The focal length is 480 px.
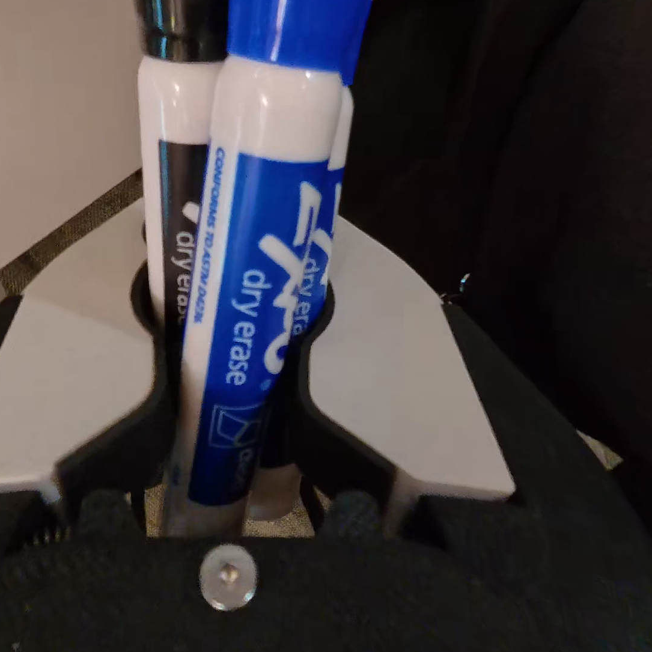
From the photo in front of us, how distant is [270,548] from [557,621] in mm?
30

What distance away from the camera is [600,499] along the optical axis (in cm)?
7.3

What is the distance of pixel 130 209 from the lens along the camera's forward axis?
0.373 ft

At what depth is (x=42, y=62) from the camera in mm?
156

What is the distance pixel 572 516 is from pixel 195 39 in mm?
78

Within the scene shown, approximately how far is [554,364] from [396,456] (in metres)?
0.253

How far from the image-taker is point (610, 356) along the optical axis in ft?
0.850

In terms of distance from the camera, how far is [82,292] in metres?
0.087

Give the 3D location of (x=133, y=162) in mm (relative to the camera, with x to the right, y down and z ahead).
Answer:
(-83, -70, 187)

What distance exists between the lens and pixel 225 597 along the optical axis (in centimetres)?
5.8

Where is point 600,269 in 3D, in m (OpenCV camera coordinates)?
(0.123, -0.030, 0.251)

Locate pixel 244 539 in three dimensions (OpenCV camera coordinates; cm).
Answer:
(-1.0, 2.3, 5.7)

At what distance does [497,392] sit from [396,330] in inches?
0.72

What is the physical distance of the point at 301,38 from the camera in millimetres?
52

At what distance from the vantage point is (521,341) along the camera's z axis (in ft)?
1.048

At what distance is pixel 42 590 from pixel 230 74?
0.060 m

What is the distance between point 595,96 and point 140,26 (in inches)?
9.70

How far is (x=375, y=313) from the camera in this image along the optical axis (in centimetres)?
9.4
